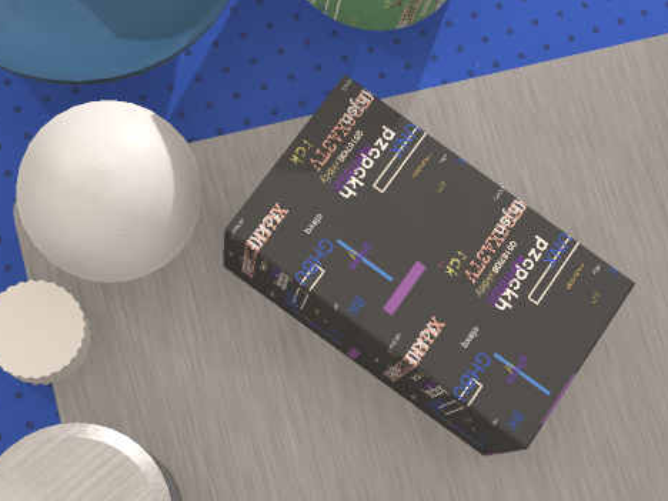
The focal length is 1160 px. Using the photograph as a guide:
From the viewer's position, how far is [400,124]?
1.350 feet

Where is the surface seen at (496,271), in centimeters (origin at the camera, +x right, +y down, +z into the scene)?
(5.7, 0.7, 40.4)

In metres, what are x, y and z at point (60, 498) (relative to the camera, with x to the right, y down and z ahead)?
(-0.072, 0.066, 0.307)

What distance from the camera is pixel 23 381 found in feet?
1.457

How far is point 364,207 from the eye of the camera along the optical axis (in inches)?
15.89

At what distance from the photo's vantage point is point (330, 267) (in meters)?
0.398

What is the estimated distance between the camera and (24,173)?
1.340 feet

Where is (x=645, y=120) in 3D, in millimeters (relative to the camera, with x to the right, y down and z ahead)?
(133, -55, 493)

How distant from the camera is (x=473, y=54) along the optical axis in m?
0.491

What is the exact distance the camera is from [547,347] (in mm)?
400

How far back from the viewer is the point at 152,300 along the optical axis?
45.5 centimetres

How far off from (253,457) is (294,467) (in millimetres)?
16

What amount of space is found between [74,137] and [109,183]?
0.021 m

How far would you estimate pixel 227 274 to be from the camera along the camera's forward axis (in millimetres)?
460

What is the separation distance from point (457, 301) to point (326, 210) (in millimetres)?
55
